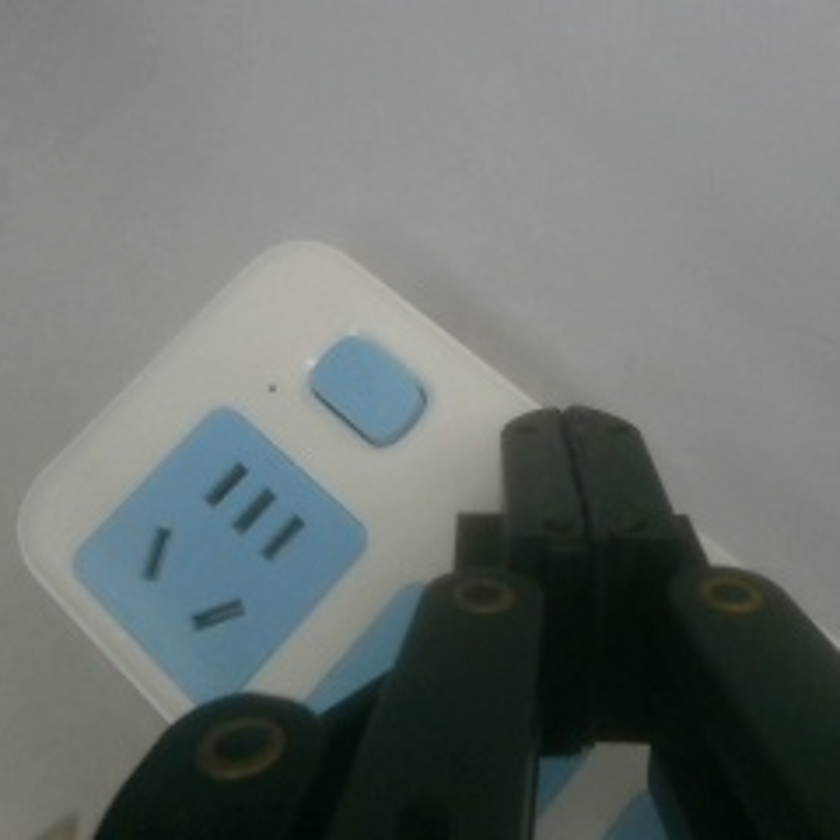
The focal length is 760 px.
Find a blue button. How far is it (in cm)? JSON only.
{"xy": [369, 386], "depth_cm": 11.8}
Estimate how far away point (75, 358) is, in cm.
15.7
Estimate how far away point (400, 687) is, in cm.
5.9
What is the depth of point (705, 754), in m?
0.06
